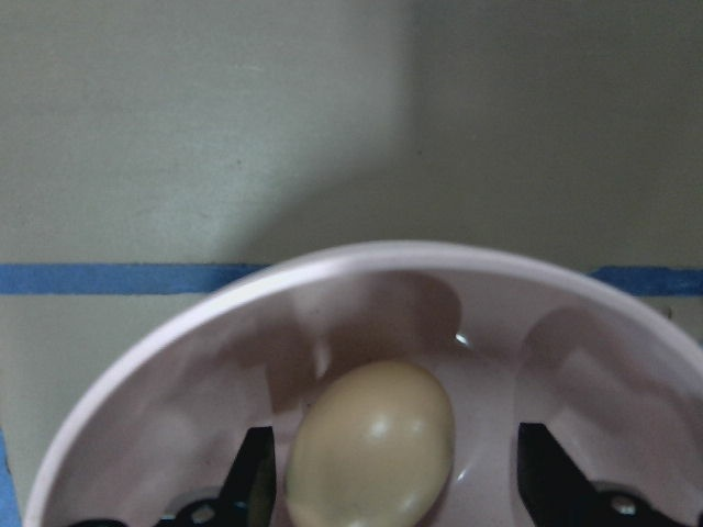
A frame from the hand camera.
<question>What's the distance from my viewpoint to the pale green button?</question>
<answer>pale green button not found</answer>
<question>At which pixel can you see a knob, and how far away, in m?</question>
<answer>not visible</answer>
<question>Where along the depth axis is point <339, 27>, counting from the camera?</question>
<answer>approx. 0.137 meters</answer>
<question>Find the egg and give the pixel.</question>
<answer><375, 461></answer>
